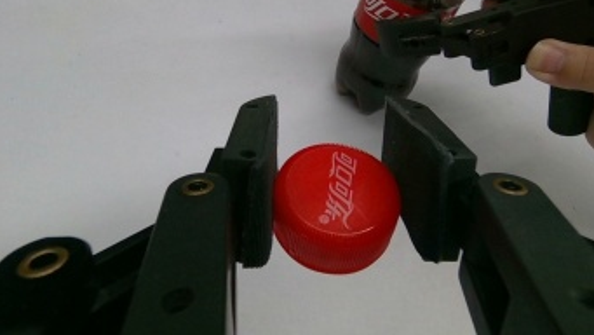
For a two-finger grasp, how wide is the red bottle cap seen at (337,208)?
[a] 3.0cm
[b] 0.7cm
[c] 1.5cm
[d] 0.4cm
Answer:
a
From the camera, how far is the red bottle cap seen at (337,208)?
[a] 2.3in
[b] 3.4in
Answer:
b
